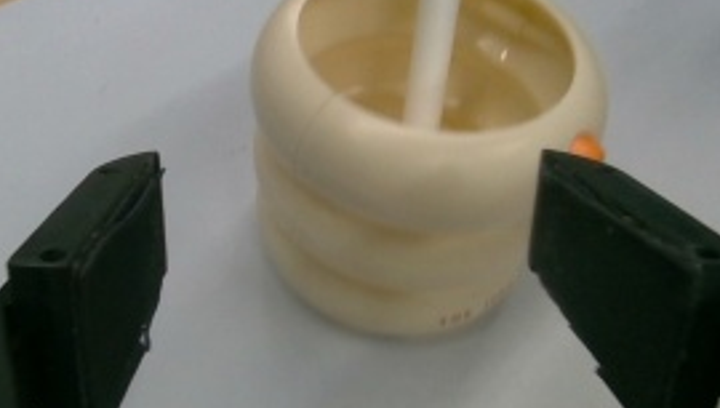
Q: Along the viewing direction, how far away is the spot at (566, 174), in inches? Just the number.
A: 3.8
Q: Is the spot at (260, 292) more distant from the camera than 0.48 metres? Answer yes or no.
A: no
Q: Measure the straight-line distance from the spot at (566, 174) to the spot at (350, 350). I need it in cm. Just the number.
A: 13.4
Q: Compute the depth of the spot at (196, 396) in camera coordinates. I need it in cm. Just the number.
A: 19.4
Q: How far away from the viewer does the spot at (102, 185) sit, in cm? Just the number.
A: 8.4
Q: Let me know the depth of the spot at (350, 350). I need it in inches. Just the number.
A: 8.3
